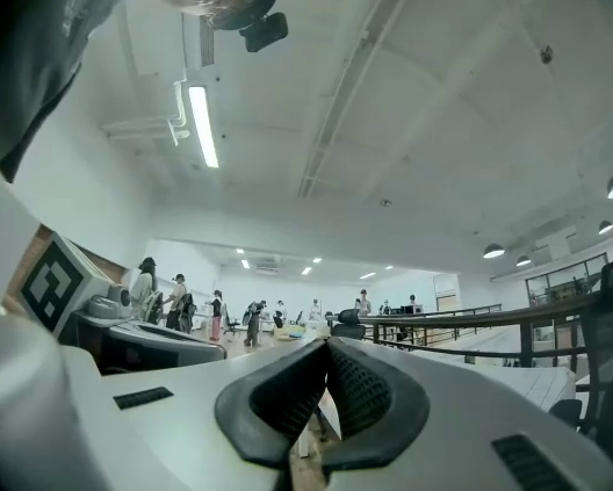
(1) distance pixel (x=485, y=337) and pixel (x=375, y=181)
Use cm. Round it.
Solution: That's roughly 591cm.
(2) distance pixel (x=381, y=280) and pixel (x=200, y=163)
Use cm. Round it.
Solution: That's roughly 541cm.
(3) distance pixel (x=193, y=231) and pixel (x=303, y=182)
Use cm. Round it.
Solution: That's roughly 242cm.
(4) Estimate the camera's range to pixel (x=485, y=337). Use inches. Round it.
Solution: Around 133in.
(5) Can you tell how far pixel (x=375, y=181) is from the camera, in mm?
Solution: The camera is 3154mm from pixel (x=375, y=181).
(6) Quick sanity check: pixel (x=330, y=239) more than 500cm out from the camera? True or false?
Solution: false
